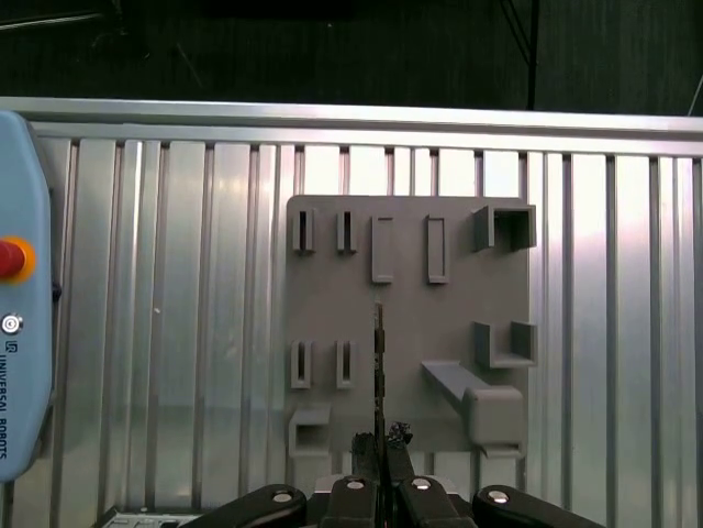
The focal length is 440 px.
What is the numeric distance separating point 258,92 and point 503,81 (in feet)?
2.231

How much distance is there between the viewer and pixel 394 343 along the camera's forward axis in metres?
0.369

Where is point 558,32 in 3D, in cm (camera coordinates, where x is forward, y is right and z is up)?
(122.6, 59.4, 67.5)

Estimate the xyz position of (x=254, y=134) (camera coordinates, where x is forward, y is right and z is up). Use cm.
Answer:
(37.9, -8.4, 11.8)

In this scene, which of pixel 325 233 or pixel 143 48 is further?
pixel 143 48

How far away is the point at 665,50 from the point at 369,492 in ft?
5.243

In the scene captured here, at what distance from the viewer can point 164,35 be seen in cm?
119.7

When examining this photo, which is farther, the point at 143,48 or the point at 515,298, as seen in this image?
the point at 143,48

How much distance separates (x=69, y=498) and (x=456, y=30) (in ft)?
4.345

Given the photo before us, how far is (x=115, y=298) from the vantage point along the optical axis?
37.1cm

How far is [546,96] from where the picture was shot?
121.0 centimetres

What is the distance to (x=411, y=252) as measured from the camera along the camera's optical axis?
1.215 ft

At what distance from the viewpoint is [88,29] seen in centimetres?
119.2

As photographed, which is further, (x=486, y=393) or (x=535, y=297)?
(x=535, y=297)

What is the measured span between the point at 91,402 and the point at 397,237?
0.296 metres

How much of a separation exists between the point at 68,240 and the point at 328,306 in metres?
0.233

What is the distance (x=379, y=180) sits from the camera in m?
0.379

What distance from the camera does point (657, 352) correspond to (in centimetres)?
37.7

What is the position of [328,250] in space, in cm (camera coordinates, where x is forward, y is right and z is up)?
(37.0, -1.8, 1.7)

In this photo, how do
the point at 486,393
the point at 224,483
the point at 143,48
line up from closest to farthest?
the point at 486,393 → the point at 224,483 → the point at 143,48

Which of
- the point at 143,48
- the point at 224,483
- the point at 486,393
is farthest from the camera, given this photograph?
the point at 143,48

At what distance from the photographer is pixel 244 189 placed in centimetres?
37.8

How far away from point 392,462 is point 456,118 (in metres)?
0.325
